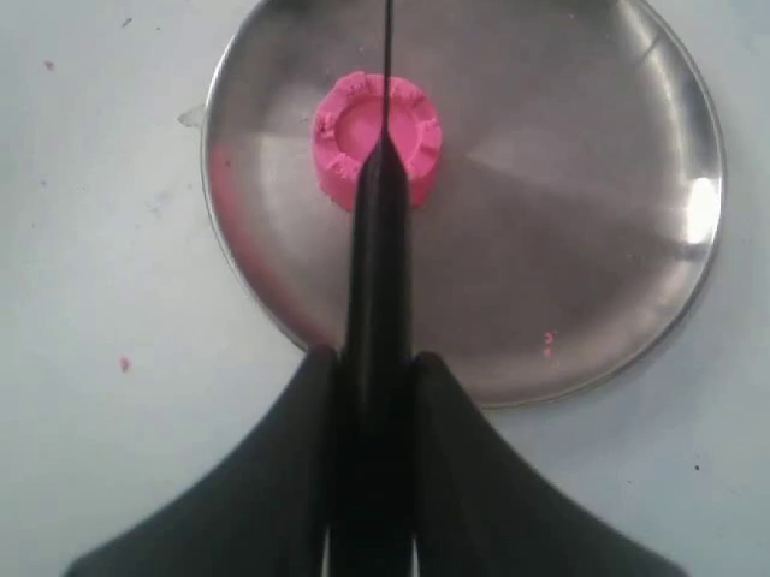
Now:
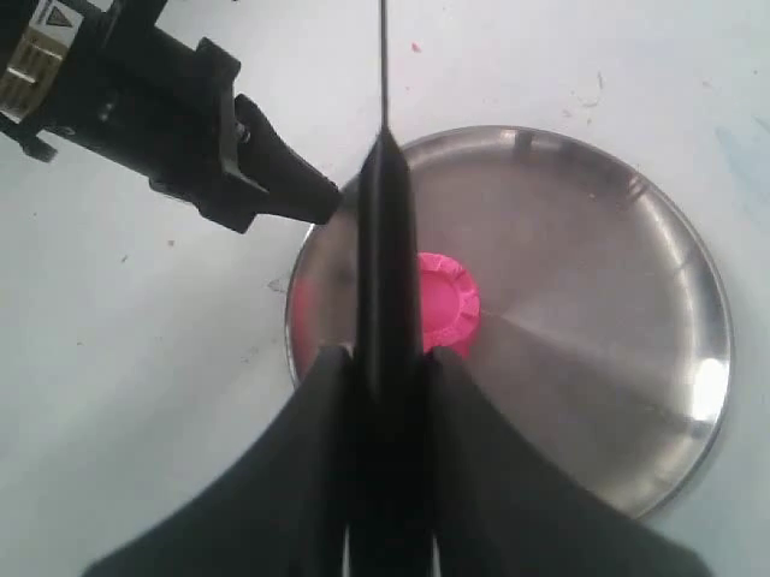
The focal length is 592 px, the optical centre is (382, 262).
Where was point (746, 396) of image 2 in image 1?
[745, 218]
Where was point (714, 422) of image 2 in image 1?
[710, 243]
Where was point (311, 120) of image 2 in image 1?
out of view
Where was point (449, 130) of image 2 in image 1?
out of view
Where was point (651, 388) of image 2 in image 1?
[643, 215]
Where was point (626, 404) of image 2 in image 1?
[614, 233]
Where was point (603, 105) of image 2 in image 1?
out of view
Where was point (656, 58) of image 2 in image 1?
out of view
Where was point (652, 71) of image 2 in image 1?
out of view
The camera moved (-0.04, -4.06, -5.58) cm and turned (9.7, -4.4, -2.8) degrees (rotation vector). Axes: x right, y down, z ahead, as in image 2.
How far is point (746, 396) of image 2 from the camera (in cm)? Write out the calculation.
In image 1: (745, 218)
Lens distortion: small
Corrected for the turn = (745, 218) rotated by (-9.7, 4.4, 2.8) degrees = (812, 339)
Shift in x = 812 - 746 = 66 px
Pixels from centre = 812 - 382 = 430 px
Depth = (focal length × move right - pixels from centre × move ahead) / shift = (592 × (-0.04) - 430 × (-5.58)) / 66 = (-23.68 - (-2399.4)) / 66 = 2375.72 / 66 = 36.0 cm
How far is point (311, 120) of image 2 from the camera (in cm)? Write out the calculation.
In image 1: out of view, so can't triangulate
Depth by eye ≈ 46.8 cm
